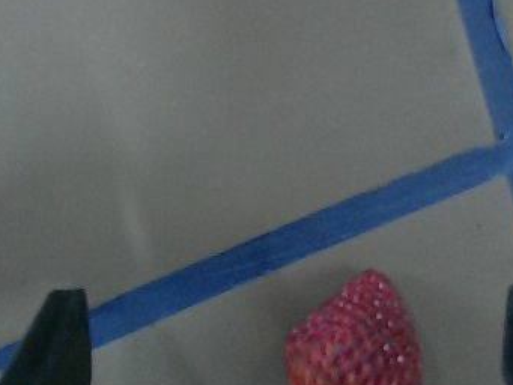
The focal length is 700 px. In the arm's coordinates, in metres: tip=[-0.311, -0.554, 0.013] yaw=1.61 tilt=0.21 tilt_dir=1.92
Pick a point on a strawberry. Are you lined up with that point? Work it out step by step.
Strawberry: pixel (351, 357)
Going straight down, the gripper lands at: (283, 288)
Error right in the picture ≈ 0.009 m
Error up in the picture ≈ -0.007 m
Picture right, in the arm's axes = (cos(yaw), sin(yaw)) = (cos(1.61), sin(1.61)) = (-0.039, 0.999)
Picture up, in the arm's axes = (-sin(yaw), cos(yaw)) = (-0.999, -0.039)
Move = error right * picture right + error up * picture up = 0.009 * (-0.039, 0.999) + (-0.007) * (-0.999, -0.039) = (0.007, 0.009) m
Goal = tip + move = (-0.311, -0.554) + (0.007, 0.009) = (-0.304, -0.545) m
Distance to move = sqrt(0.007^2 + 0.009^2) = 0.011 m
Lined up (within 0.02 m)? 0.011 < 0.02, so yes
